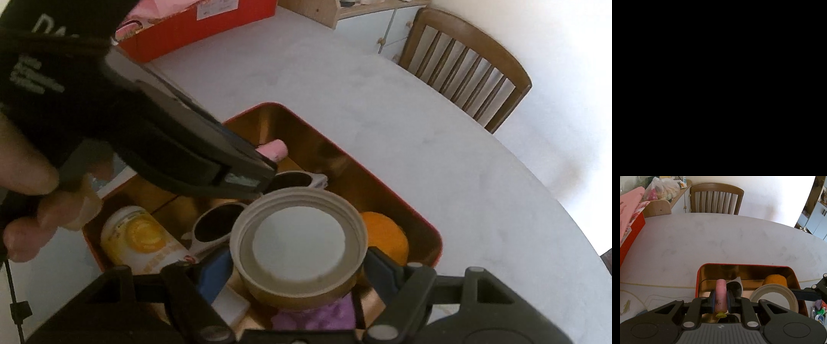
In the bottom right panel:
Depth reading at the wooden chair seen at (717,187) in inches? Just the number. -> 30.9
Could you estimate how much farther the plastic bag seen at (664,188) is from the camera than the pink tube seen at (720,296) in inches? Just the number. -> 9.5
What's the distance to the red tin box seen at (697,280) from the camera position in inches? Just the number. -> 5.8
For the log: distance between the point at (691,255) and the plastic bag seen at (664,188) in inches? Just the number. -> 16.0
Quick sanity check: the point at (801,290) more than 10 inches out from the camera? -> No.
Judge whether the white table seen at (707,239) lies more than 9 inches away from the camera. -> Yes.
How far into the scene is the point at (691,255), counting from the camera in inches? Just the number. -> 10.3
